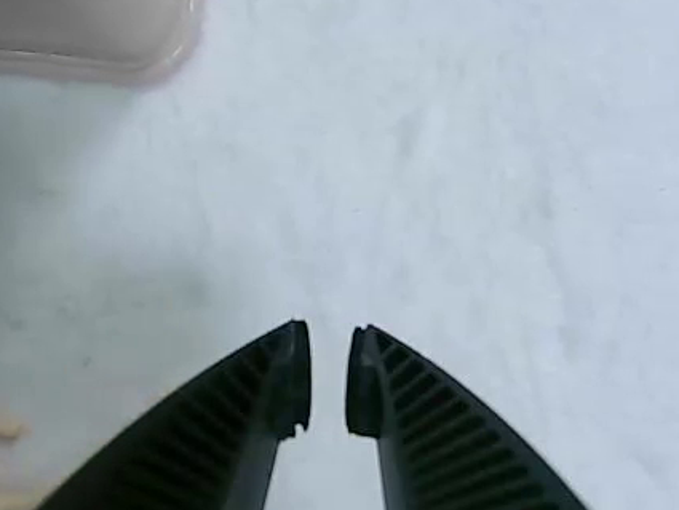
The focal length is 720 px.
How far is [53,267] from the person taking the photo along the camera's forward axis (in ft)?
0.62

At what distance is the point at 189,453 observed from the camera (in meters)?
0.10

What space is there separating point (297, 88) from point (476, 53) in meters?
0.05

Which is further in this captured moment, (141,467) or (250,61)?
(250,61)

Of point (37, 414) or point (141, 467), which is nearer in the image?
point (141, 467)

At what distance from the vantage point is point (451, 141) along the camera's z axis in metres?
0.19

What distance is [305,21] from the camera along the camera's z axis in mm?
192

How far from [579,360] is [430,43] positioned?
90 millimetres

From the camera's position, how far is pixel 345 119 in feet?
0.62

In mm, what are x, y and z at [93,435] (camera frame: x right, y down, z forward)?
(-63, 46, 185)

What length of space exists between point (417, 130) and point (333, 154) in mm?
23

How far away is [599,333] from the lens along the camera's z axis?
0.18 metres

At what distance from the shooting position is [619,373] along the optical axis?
0.606 feet

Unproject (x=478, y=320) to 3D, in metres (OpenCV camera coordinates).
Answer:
(0.036, 0.017, 0.186)

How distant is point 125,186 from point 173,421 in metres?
0.10

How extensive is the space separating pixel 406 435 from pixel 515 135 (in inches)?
4.23

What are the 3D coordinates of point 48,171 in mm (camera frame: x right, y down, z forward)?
(-76, -22, 190)

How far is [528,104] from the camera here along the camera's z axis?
190 mm

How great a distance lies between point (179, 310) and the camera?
0.19 m

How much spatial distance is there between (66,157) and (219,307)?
0.06 metres

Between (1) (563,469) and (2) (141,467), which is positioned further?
(1) (563,469)
